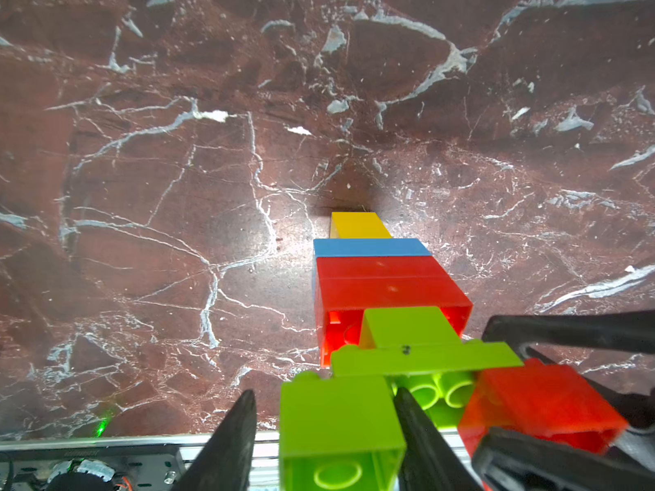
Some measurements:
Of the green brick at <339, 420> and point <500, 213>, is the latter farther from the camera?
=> Yes
